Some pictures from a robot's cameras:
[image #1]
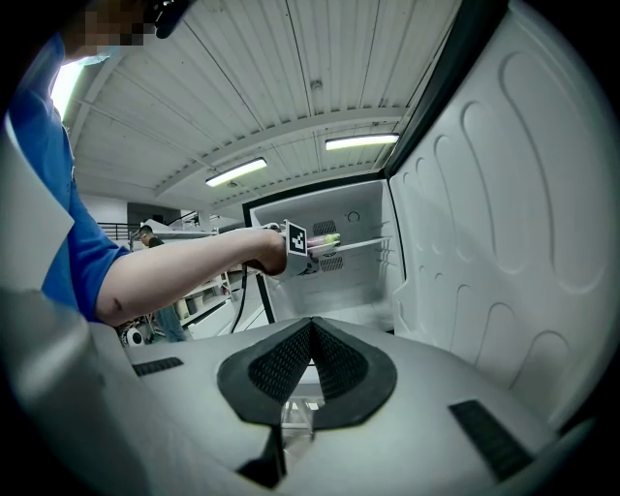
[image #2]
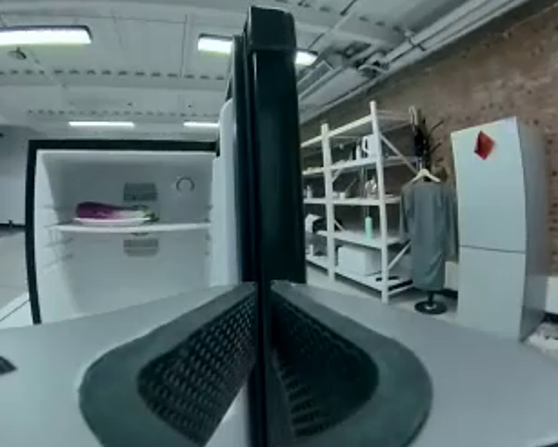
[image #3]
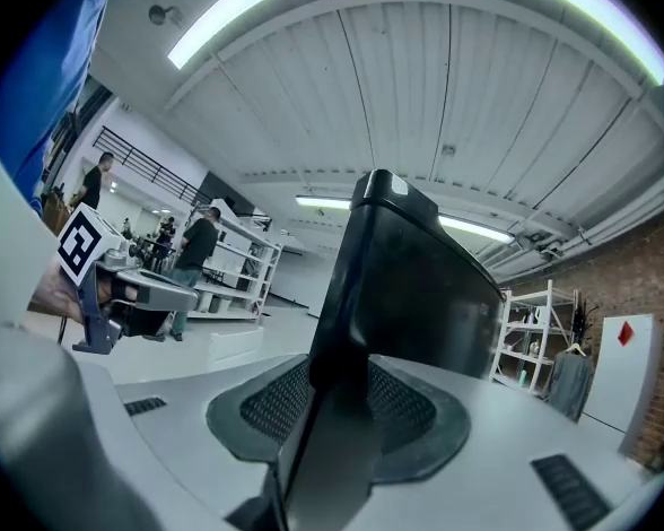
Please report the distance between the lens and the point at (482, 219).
approx. 211.4 centimeters
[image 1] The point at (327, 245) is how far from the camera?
approx. 38.2 centimeters
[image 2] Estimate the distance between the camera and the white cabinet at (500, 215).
approx. 162.9 centimeters
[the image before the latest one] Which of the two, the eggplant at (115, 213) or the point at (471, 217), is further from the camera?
the point at (471, 217)
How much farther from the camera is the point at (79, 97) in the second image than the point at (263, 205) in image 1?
310.2 centimeters
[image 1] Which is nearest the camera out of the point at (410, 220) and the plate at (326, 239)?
the point at (410, 220)
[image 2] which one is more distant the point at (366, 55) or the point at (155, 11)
the point at (366, 55)
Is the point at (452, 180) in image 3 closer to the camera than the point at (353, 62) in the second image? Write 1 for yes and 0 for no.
1
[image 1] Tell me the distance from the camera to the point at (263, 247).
approx. 22.0 centimeters
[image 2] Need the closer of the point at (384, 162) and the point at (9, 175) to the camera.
the point at (384, 162)
